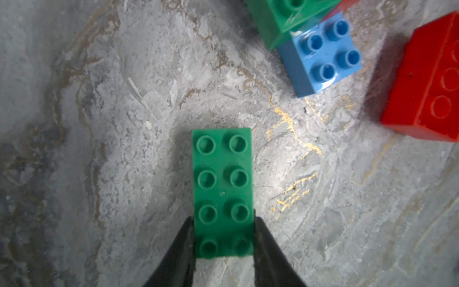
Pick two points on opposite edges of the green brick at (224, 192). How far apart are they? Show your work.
Physical size ≈ 3.0 cm
Edge pixels: (194, 194), (252, 192)
Apparent size = sqrt((252 - 194)^2 + (194 - 192)^2) = 58 px
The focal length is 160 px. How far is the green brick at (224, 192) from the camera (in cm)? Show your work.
Depth = focal length * physical size / apparent size = 160 * 3.0 / 58 = 8.3 cm
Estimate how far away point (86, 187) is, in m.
0.105
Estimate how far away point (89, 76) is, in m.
0.100
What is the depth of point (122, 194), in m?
0.107
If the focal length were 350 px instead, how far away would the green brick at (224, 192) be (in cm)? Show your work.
Depth = focal length * physical size / apparent size = 350 * 3.0 / 58 = 18.1 cm
